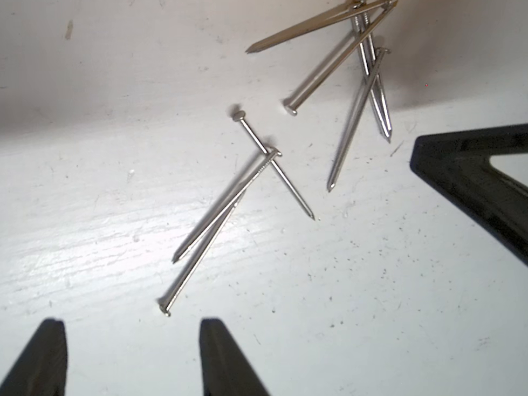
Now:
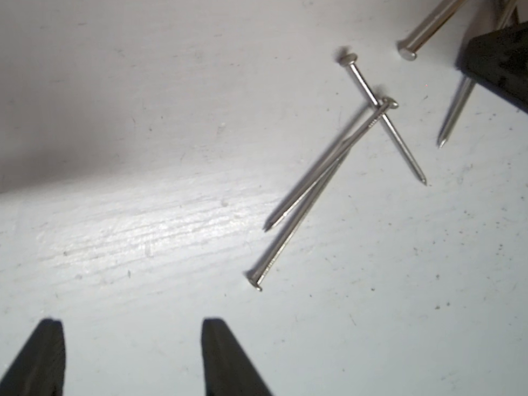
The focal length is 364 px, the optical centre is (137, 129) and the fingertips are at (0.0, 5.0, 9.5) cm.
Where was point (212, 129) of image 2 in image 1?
[122, 175]
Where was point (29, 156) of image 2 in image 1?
out of view
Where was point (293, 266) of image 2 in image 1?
[200, 292]
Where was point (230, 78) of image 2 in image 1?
[137, 132]
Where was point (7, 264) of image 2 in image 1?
out of view
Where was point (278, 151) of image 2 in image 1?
[182, 193]
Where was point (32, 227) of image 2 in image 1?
out of view
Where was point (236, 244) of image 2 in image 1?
[148, 274]
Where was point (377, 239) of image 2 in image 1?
[275, 267]
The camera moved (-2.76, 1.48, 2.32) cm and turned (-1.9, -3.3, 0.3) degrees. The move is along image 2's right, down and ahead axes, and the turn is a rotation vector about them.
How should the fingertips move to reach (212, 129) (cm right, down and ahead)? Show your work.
In image 1: (122, 175)
Lens distortion: small
Corrected for the turn = (122, 175) rotated by (1.9, 3.3, -0.3) degrees = (143, 163)
Parallax in x = 143 − 212 = -69 px
Pixels from centre = 143 − 137 = 6 px
Depth = (focal length × move right − pixels from centre × move ahead) / parallax = (364 × (-2.76) − 6 × 2.32) / (-69) = (-1004.64 − 13.92) / (-69) = -1018.56 / (-69) = 14.8 cm
Right of the camera = (x − centre x) × depth / focal length = (212 − 137) × 14.8 / 364 = 3.0 cm
Down from the camera = (y − centre y) × depth / focal length = (129 − 129) × 14.8 / 364 = 0.0 cm
From the fingertips = (right, down, depth) − fingertips = (3.0, 0.0, 14.8) − (0.0, 5.0, 9.5) = (3.0, -5.0, 5.3) cm
Would closing now pinch that exact spot? no
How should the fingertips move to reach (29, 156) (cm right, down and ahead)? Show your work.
In image 1: out of view, so can't triangulate
Depth ≈ 13.8 cm
Right of the camera = (x − centre x) × depth / focal length = (29 − 137) × 13.8 / 364 = -4.1 cm
Down from the camera = (y − centre y) × depth / focal length = (156 − 129) × 13.8 / 364 = 1.0 cm
From the fingertips = (right, down, depth) − fingertips = (-4.1, 1.0, 13.8) − (0.0, 5.0, 9.5) = (-4.1, -4.0, 4.3) cm
Would closing now pinch that exact spot? no
